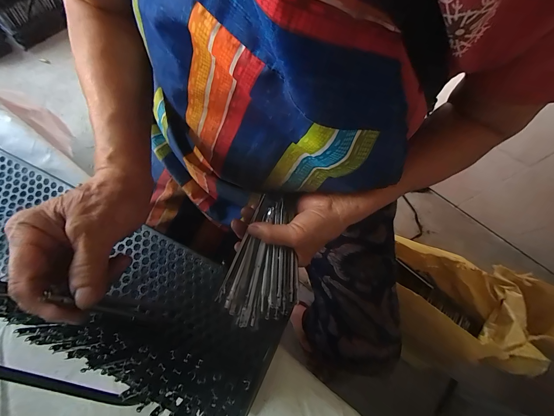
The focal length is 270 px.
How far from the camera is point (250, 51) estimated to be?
0.162 m

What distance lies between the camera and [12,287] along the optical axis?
0.166 m

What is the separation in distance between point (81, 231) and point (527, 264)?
1.370m

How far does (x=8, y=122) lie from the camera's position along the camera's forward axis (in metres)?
0.461

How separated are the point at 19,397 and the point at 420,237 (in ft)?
3.613

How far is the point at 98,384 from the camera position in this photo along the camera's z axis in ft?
1.099

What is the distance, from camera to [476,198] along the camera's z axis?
95.2 centimetres

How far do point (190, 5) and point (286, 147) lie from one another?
0.131 metres

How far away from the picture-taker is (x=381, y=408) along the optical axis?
0.841 metres

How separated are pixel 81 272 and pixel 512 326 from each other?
30.90 inches

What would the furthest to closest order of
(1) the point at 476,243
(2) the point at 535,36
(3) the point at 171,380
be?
(1) the point at 476,243 → (3) the point at 171,380 → (2) the point at 535,36

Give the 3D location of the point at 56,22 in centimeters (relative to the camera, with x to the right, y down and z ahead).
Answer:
(-104.9, -88.0, 126.1)

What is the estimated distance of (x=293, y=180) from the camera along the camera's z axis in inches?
11.19

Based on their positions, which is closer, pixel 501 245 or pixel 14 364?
pixel 14 364

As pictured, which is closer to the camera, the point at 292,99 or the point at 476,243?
the point at 292,99

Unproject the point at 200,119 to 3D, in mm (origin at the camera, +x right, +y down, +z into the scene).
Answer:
(-75, -87, 260)

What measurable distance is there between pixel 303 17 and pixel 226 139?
159mm

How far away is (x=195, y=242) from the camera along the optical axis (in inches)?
18.51

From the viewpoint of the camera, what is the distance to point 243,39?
0.159 m

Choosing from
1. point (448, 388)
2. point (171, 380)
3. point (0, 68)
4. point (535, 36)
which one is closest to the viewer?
point (535, 36)

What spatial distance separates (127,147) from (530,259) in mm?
1358

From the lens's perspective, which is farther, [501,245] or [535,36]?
[501,245]

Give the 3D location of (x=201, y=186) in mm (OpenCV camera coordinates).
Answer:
(-118, -33, 412)
